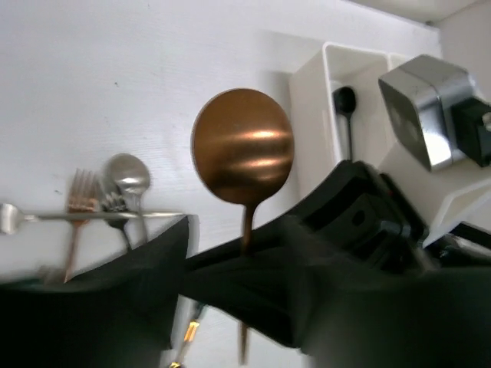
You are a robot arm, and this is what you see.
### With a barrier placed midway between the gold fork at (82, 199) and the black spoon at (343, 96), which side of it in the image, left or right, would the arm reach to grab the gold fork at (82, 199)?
left

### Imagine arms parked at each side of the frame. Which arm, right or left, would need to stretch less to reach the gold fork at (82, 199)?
left

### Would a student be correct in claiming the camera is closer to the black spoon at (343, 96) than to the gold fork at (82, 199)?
no

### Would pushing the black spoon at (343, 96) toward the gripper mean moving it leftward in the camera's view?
yes

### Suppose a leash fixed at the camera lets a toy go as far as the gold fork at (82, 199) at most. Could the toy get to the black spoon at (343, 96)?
no

